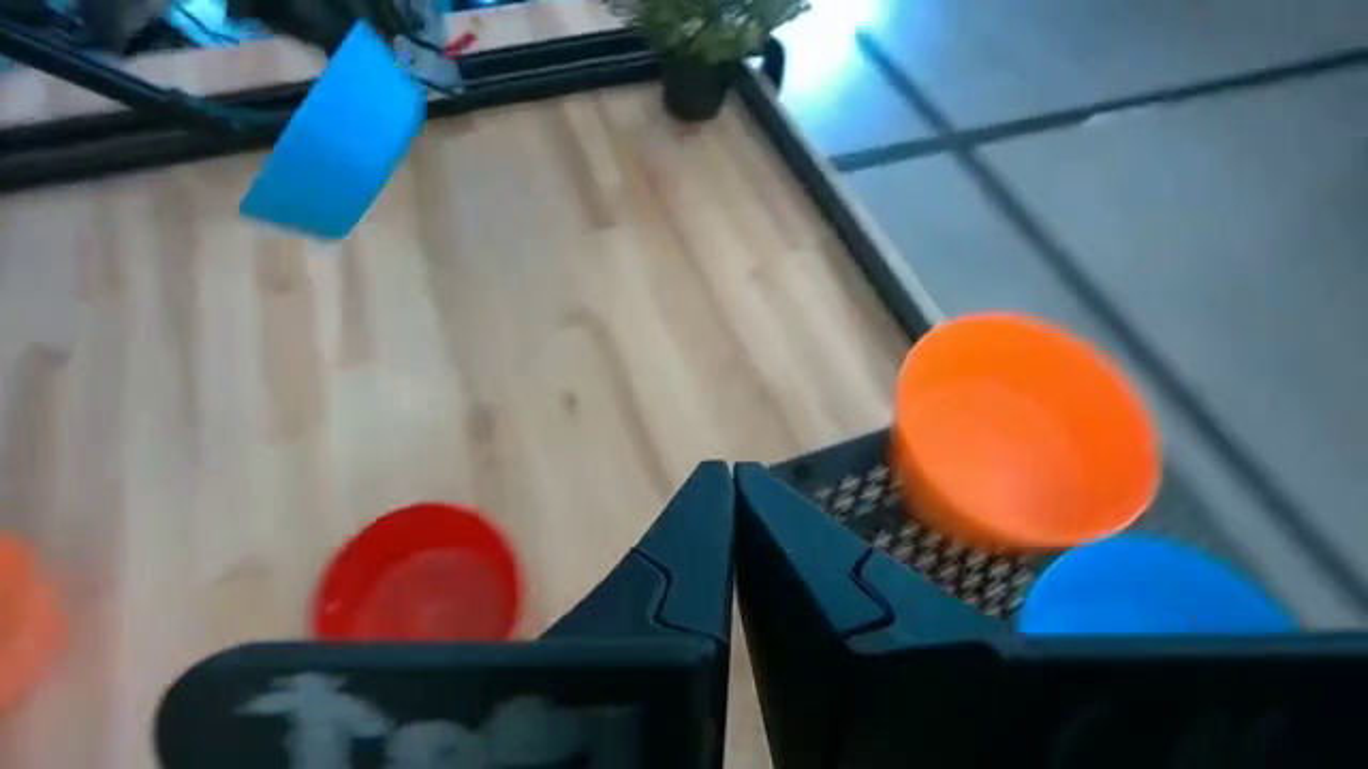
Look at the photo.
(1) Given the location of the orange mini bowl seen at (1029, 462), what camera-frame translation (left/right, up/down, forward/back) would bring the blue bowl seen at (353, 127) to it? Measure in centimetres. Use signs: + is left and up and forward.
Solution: [-33.0, -16.1, +2.5]
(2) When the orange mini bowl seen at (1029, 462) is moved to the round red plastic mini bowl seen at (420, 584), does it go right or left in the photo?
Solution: left
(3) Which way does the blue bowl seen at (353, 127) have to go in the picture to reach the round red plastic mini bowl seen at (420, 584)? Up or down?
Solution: down
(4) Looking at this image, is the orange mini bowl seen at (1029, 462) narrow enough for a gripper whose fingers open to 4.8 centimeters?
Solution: nope
